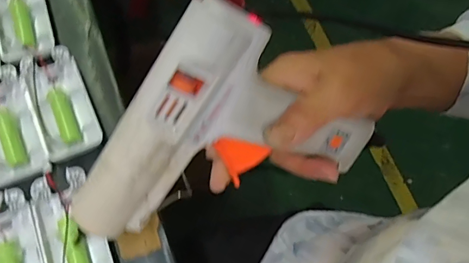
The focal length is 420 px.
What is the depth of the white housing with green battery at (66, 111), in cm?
34.4
